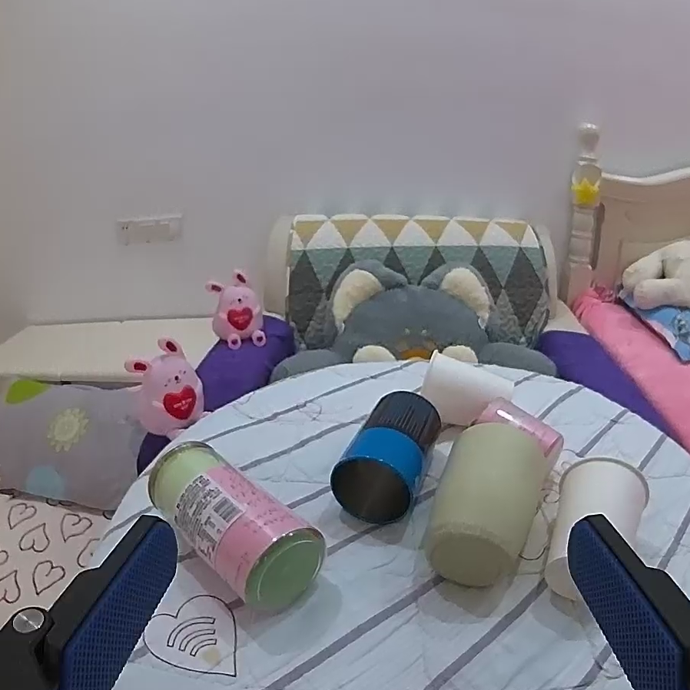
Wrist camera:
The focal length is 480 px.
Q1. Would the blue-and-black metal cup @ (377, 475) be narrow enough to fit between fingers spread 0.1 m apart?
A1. yes

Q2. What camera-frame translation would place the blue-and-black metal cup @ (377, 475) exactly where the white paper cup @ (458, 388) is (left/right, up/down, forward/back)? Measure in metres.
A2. 0.078 m to the right, then 0.062 m up, then 0.103 m forward

